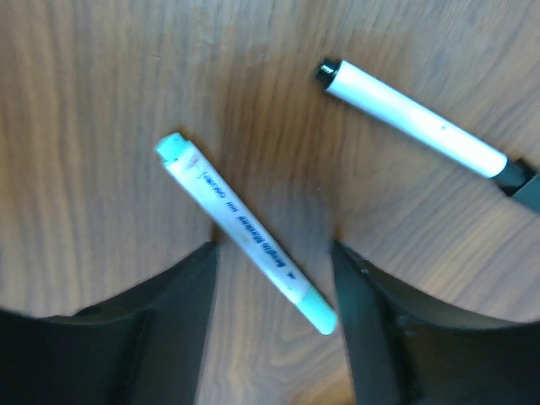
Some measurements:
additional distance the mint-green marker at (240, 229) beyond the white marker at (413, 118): 31 millimeters
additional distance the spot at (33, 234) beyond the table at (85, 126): 33 millimeters
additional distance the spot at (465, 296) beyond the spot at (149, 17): 66 millimeters
